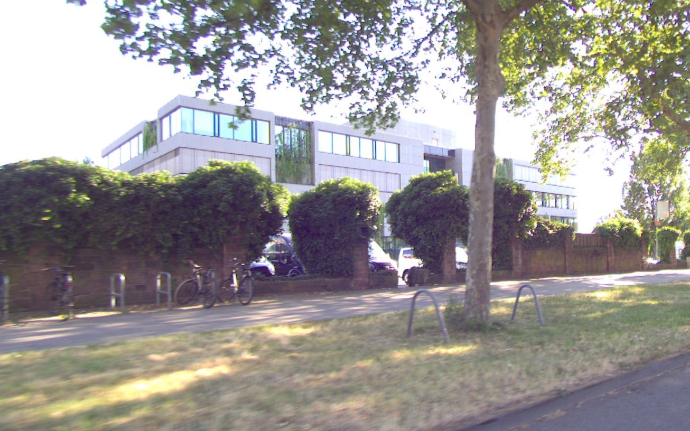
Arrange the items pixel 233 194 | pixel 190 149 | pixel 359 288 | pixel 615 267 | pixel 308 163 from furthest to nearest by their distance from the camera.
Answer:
pixel 308 163 > pixel 190 149 > pixel 615 267 > pixel 359 288 > pixel 233 194

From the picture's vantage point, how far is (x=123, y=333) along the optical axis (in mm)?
8987

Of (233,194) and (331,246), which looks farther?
(331,246)

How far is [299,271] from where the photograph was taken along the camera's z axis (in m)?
20.1

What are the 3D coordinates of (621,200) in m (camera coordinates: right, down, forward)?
(37.68, -2.04, 69.15)

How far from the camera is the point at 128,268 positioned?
14067 millimetres

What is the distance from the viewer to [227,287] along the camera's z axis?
14.5 metres

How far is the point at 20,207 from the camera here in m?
12.4

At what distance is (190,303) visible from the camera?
13678 mm

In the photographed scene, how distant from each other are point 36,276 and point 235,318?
17.9 feet

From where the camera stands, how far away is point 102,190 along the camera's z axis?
13498 mm

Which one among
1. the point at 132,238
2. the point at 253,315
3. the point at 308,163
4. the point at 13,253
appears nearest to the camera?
the point at 253,315

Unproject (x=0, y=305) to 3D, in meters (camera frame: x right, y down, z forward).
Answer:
(-6.61, 1.68, 10.55)

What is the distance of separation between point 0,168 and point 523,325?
11.8 meters

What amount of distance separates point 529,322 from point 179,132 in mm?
46033

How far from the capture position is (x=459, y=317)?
865 cm

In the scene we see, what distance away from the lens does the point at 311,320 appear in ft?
32.2

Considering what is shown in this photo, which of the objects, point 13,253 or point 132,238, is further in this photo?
point 132,238

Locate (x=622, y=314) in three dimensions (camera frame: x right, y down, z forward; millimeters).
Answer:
(5358, 1828, 9680)

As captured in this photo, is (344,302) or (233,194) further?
(233,194)

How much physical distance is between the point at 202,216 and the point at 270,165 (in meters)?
41.3

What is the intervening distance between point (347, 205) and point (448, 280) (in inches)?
383

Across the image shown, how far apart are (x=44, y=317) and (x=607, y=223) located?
93.3 ft
